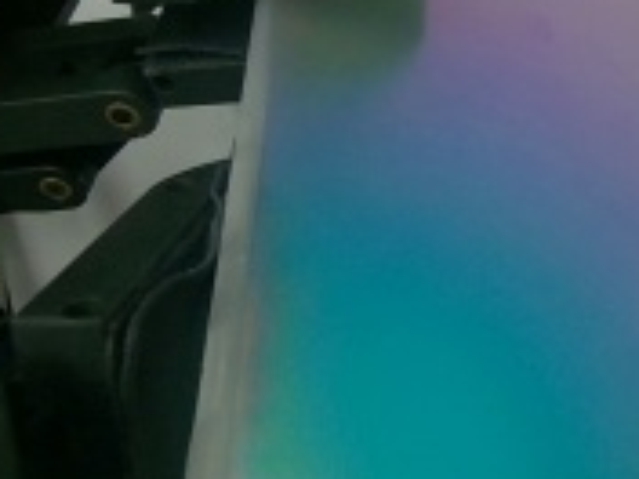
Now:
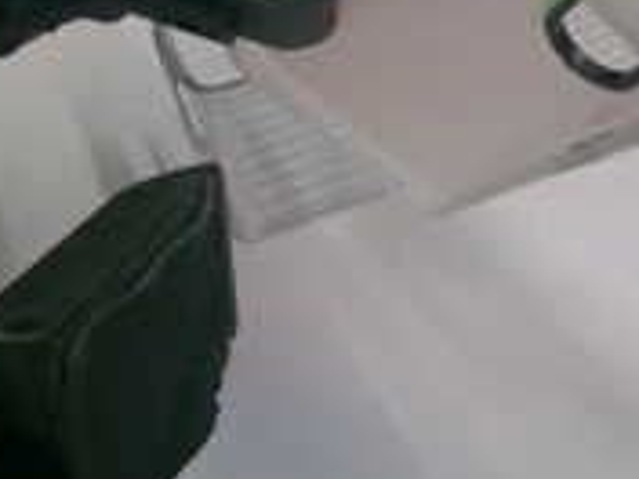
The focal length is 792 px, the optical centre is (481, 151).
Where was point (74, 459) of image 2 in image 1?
on the gripper
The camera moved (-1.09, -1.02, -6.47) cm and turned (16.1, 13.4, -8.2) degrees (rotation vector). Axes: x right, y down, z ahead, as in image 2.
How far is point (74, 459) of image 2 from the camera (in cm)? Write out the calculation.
Same point in image 1: it moves with the camera, so can't triangulate
Estimated depth: about 6.1 cm
